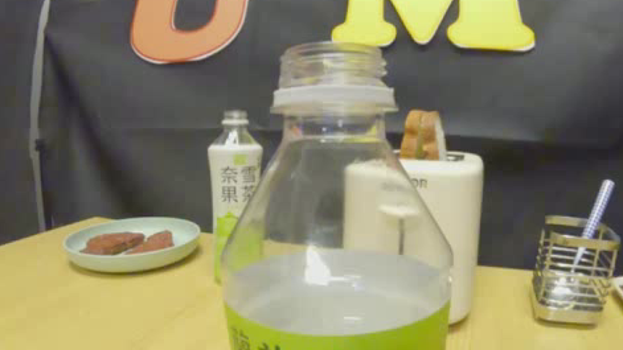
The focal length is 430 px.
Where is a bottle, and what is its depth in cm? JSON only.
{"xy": [336, 271], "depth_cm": 9.4}
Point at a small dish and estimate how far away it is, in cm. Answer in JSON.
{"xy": [95, 260], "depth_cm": 50.0}
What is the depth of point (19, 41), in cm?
72.9
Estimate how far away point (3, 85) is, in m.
0.733
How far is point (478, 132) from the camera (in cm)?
61.4
